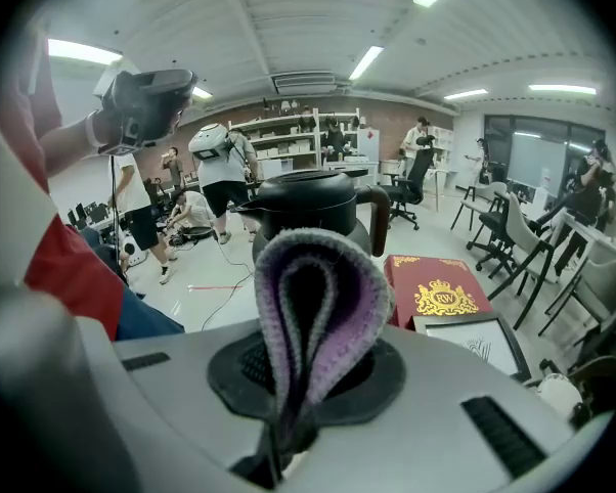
**Question:** Estimate how far from the lens point (184, 130) is. Give it in feet.
**Answer:** Approximately 9.9 ft.

**Question:** What depth would a depth sensor at the camera report for point (325, 109)? Give it in feet.
**Answer:** Approximately 10.2 ft.

**Question:** which of point (210, 118) and point (225, 290) does the camera see from farther away
**Answer:** Point (210, 118).

**Question:** depth of point (199, 282)
Give it in feet.
**Answer:** Approximately 4.6 ft.

**Question:** What's the z-distance of point (228, 264) from the camera? Give it in feet.
**Answer:** Approximately 5.4 ft.

**Question:** Point (408, 314) is how far from the camera? Give it in feet.
**Answer:** Approximately 0.6 ft.

